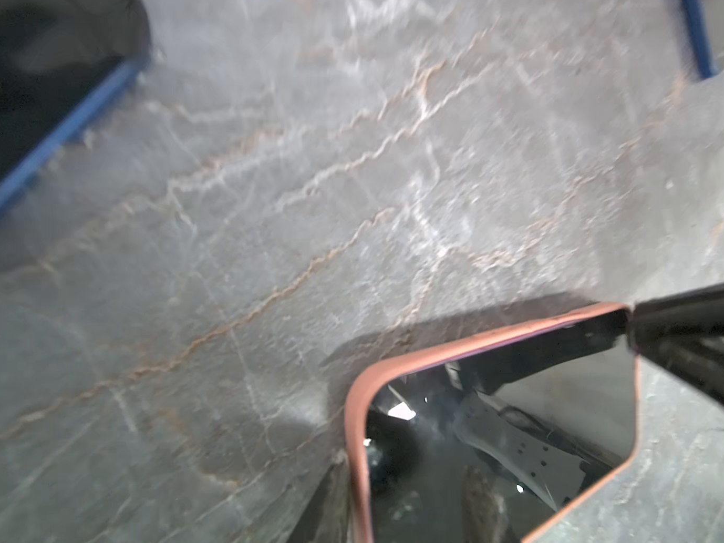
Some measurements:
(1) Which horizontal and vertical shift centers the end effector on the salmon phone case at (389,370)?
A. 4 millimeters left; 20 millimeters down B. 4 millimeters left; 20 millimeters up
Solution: B
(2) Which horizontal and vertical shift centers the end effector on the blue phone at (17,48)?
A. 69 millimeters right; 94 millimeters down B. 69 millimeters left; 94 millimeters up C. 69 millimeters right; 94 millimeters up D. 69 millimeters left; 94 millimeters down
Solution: B
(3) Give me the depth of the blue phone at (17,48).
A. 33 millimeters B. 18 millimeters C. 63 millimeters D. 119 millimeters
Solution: C
